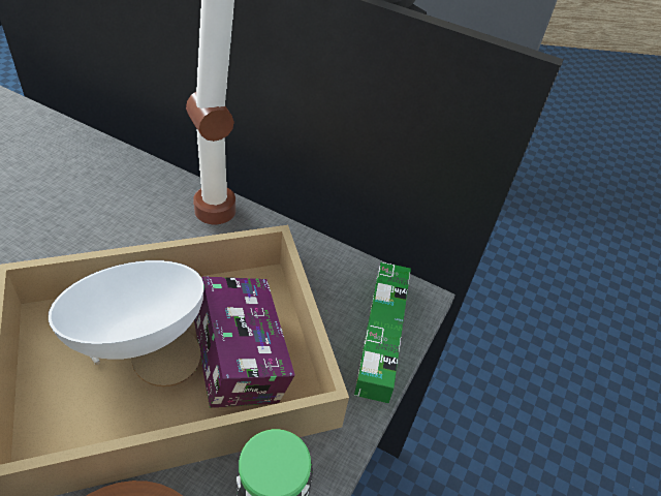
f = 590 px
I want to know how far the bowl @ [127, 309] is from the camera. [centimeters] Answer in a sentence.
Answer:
I'd estimate 80.6 cm.
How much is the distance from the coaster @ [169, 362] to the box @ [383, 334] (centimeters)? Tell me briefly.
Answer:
About 28.6 cm.
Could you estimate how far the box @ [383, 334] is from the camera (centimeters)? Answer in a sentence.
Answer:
I'd say 81.1 cm.
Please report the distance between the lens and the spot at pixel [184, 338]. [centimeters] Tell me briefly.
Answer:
Somewhere near 77.5 cm.
